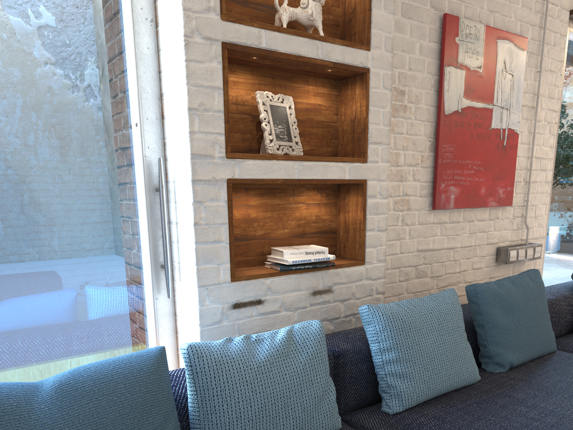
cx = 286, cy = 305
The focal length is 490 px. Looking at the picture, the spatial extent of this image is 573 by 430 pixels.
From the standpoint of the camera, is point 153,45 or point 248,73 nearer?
point 153,45

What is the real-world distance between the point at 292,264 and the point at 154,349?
789 millimetres

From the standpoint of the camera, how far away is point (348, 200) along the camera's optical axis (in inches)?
86.2

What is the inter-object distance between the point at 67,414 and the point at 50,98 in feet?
3.49

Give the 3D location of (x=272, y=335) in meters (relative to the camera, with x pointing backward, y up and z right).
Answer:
(-1.59, -0.09, -0.05)

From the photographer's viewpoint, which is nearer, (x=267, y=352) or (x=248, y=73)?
(x=267, y=352)

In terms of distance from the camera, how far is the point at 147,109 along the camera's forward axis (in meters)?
1.73

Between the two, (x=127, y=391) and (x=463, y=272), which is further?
(x=463, y=272)

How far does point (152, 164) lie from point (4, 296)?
68 centimetres

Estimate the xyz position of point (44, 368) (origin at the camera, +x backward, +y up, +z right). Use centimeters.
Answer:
(-174, -22, -86)

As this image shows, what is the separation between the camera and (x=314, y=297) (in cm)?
205

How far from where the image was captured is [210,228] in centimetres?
172

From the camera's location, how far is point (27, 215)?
63.9 inches

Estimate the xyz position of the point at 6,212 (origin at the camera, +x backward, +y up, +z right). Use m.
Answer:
(-1.59, 0.30, -0.91)

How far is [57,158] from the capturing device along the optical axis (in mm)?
1646

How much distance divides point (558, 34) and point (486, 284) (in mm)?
1982

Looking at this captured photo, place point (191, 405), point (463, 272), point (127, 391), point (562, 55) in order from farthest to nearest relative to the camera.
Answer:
1. point (562, 55)
2. point (463, 272)
3. point (191, 405)
4. point (127, 391)

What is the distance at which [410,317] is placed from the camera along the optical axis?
1845 millimetres

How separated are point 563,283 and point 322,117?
1.93 meters

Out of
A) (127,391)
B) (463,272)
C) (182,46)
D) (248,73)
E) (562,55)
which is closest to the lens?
(127,391)

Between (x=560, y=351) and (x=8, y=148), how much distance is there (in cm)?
252

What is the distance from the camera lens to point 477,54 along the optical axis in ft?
8.48

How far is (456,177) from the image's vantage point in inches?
105
